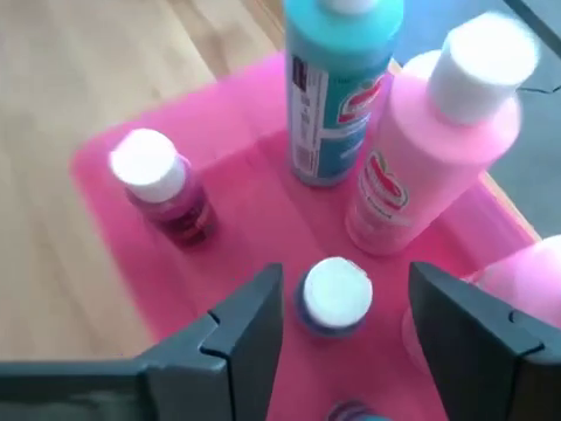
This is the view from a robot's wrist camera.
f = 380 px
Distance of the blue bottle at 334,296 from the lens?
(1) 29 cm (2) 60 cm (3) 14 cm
3

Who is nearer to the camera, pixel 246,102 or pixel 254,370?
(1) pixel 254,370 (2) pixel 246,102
1

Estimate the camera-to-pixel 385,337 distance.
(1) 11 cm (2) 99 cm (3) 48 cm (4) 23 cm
4

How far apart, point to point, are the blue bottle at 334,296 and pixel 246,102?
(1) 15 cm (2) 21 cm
1

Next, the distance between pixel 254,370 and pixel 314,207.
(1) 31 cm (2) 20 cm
2

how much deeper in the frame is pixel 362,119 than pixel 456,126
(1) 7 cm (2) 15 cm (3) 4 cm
1

